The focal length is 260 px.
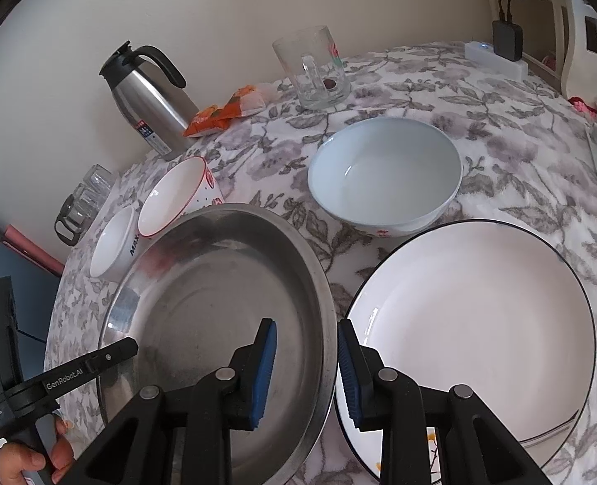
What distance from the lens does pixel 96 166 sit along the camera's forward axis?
54.8 centimetres

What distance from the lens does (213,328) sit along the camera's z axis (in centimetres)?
18.7

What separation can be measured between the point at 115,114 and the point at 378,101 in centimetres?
66.0

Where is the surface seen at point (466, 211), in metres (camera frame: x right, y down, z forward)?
(0.137, -0.028, 0.175)

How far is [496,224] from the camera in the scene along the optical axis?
0.441 feet

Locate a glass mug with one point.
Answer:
[314, 70]

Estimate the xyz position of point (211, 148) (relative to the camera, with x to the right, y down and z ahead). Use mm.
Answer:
(-149, -163, 402)

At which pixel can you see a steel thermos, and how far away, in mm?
[149,99], 365 mm

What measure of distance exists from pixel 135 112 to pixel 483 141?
0.553 metres

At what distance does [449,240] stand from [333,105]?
26.6 centimetres

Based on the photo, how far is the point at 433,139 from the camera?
168 millimetres

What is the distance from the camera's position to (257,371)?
78 millimetres

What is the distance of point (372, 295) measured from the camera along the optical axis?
0.154 m

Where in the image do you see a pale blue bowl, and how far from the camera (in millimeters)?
(385, 174), 200 millimeters

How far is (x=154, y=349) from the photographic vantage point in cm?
20.3

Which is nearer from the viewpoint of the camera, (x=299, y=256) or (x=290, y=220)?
(x=299, y=256)

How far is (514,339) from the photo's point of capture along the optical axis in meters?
0.115

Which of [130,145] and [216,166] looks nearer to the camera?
[216,166]

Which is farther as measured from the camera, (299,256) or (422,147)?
(422,147)

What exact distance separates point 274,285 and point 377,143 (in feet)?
0.482

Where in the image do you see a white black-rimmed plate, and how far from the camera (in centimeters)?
(472,327), 13.6 centimeters
